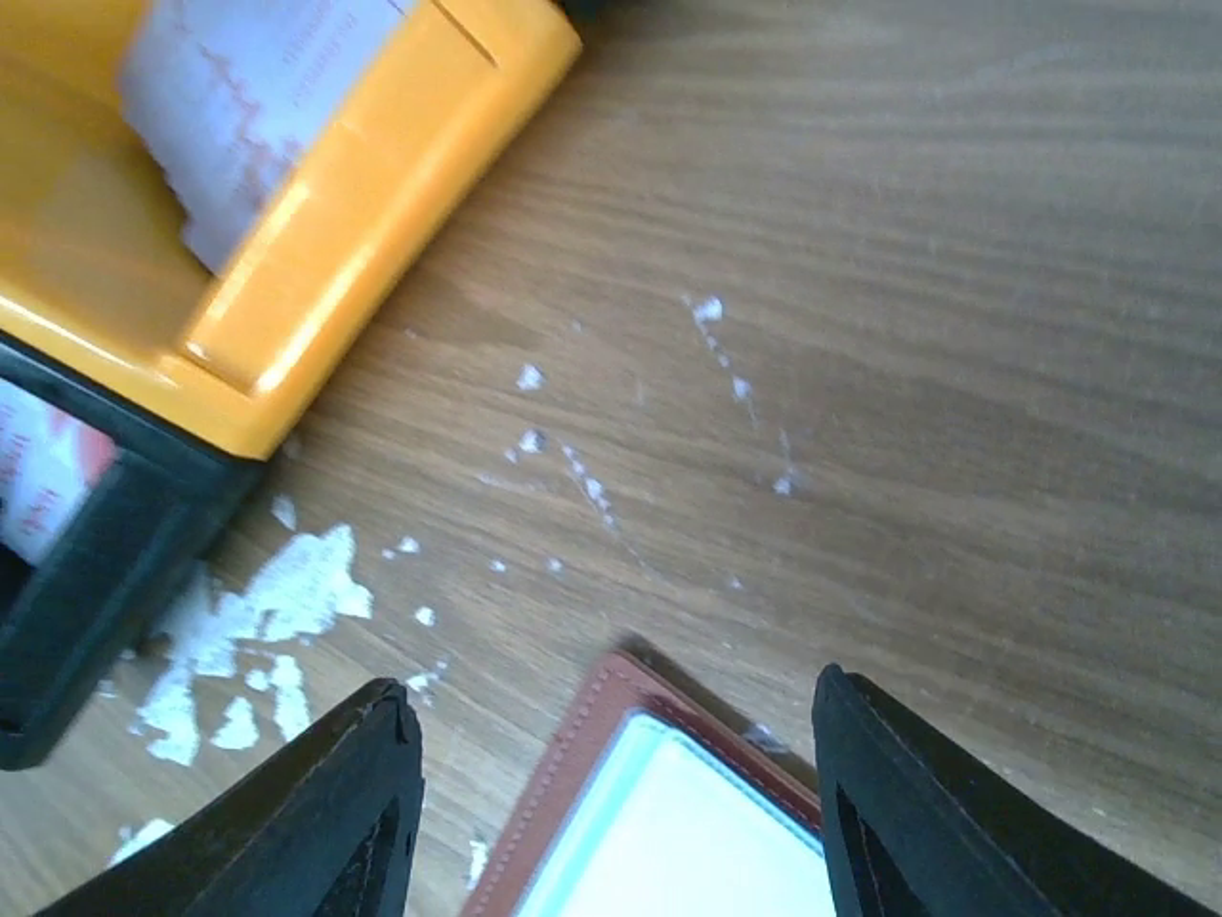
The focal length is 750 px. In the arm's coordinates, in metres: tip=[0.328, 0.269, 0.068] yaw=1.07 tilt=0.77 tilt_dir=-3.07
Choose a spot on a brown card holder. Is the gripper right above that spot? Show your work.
Brown card holder: at (621, 686)
Going straight down, the gripper lands at: (751, 672)
Offset right in the image ≈ -0.026 m
Offset up in the image ≈ -0.003 m
Image right, in the arm's axes = (cos(yaw), sin(yaw)) = (cos(1.07), sin(1.07)) = (0.480, 0.877)
Image up, in the arm's axes = (-sin(yaw), cos(yaw)) = (-0.877, 0.480)
Move = offset right × image right + offset up × image up = -0.026 × (0.480, 0.877) + (-0.003) × (-0.877, 0.480) = (-0.010, -0.024) m
New position = tip + move = (0.328, 0.269) + (-0.010, -0.024) = (0.318, 0.245) m
Distance to move = √((-0.010)² + (-0.024)²) = 0.026 m
Lined up (within 0.02 m)? 0.026 ≥ 0.02, so no
